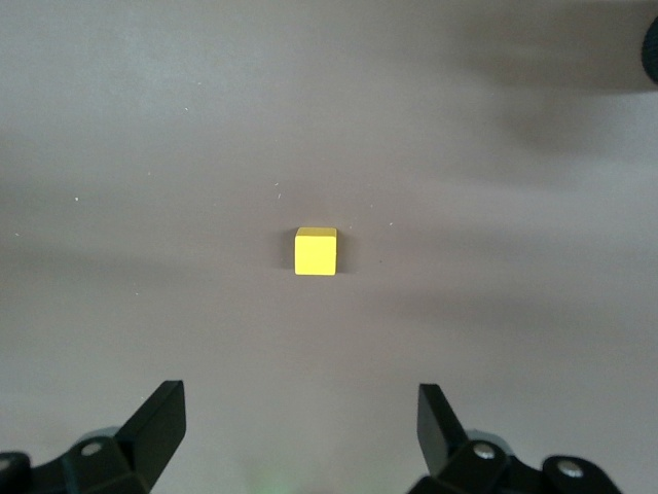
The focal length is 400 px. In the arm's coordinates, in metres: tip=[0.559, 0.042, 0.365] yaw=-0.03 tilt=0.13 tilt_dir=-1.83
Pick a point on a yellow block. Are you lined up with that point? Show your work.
Yellow block: at (314, 242)
Going straight down, the gripper lands at: (328, 227)
Gap right in the picture ~ -0.017 m
Gap up in the picture ~ -0.012 m
Picture right, in the arm's axes = (cos(yaw), sin(yaw)) = (cos(-0.03), sin(-0.03)) = (1.000, -0.030)
Picture up, in the arm's axes = (-sin(yaw), cos(yaw)) = (0.030, 1.000)
Move = gap right * picture right + gap up * picture up = -0.017 * (1.000, -0.030) + (-0.012) * (0.030, 1.000) = (-0.017, -0.011) m
Goal = tip + move = (0.559, 0.042) + (-0.017, -0.011) = (0.542, 0.031) m
Distance to move = sqrt((-0.017)**2 + (-0.011)**2) = 0.02025 m
Lined up (within 0.02 m)? 0.02025 >= 0.02, so no
